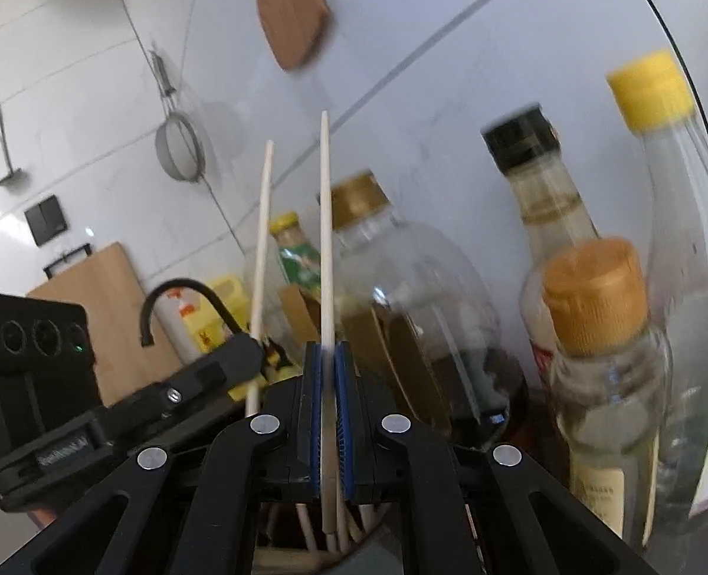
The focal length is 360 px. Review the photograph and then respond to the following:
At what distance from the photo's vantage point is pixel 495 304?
0.865 ft

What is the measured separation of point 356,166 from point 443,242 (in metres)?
0.155

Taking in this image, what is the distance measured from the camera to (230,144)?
20.10 inches

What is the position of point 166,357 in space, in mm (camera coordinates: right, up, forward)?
(-383, -151, 668)

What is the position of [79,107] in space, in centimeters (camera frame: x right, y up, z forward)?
(-63.3, 41.4, 58.8)

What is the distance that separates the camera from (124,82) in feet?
2.102

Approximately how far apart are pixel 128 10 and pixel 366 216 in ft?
3.243

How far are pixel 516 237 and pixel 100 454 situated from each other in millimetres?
250

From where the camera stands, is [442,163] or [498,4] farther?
[442,163]

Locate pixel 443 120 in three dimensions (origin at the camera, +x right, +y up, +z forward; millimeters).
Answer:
(60, 107, 214)

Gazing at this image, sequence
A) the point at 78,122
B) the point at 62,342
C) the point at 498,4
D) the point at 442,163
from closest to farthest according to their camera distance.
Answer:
1. the point at 498,4
2. the point at 62,342
3. the point at 442,163
4. the point at 78,122

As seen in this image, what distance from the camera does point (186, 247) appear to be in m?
0.721

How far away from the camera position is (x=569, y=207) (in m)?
0.133

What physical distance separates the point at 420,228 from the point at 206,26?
42.9 cm

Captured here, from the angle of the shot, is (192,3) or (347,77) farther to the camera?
(192,3)

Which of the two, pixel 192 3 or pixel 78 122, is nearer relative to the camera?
pixel 192 3

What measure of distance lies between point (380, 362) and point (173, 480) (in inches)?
4.48

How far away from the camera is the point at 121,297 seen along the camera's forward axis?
630 millimetres

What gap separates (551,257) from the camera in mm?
144

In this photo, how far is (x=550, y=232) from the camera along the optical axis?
5.52 inches

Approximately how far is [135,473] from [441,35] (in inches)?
9.54

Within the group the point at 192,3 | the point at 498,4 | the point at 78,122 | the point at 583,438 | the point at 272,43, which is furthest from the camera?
the point at 78,122

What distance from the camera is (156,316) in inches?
26.27
